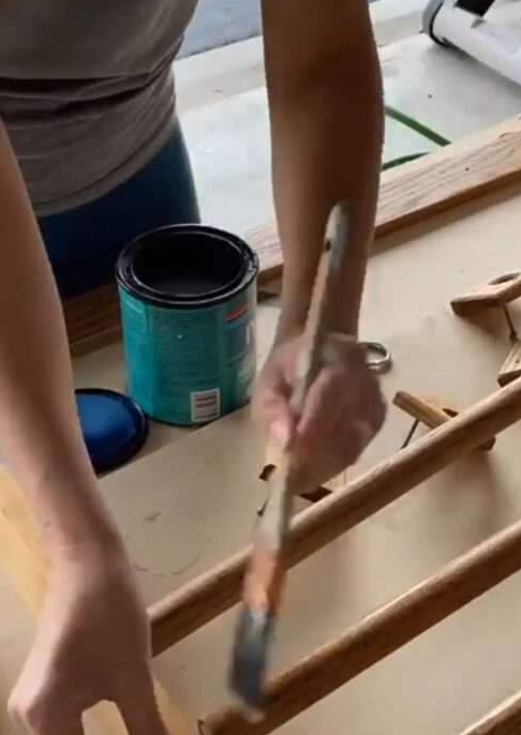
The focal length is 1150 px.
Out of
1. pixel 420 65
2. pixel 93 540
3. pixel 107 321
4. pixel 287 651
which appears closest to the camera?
pixel 93 540

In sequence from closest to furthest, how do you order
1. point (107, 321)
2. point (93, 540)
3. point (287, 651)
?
point (93, 540), point (287, 651), point (107, 321)

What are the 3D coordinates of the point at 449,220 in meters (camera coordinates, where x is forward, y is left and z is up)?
(1.00, -0.16, 0.13)

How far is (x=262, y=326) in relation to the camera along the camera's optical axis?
35.1 inches

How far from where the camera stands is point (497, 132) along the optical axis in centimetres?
118

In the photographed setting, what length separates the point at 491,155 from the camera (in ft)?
3.47

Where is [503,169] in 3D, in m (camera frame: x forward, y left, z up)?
(1.04, -0.22, 0.18)

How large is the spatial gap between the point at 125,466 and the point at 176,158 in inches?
12.4

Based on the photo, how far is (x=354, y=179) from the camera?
704 mm

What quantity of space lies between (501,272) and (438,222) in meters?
0.09

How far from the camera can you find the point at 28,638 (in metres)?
0.65

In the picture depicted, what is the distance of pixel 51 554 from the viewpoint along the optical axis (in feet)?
1.75

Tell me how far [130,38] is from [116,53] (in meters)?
0.01

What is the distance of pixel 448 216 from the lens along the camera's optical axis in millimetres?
1007

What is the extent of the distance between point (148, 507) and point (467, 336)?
0.28 m

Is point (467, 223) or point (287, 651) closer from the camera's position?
point (287, 651)

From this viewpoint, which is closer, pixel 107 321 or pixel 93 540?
pixel 93 540

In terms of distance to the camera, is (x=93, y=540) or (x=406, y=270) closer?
(x=93, y=540)

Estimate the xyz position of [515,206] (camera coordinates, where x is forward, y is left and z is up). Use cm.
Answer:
(102, -23, 14)

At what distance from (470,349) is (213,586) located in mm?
327

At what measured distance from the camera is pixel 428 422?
2.50ft

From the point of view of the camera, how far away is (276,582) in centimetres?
45

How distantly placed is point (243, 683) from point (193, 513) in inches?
10.6
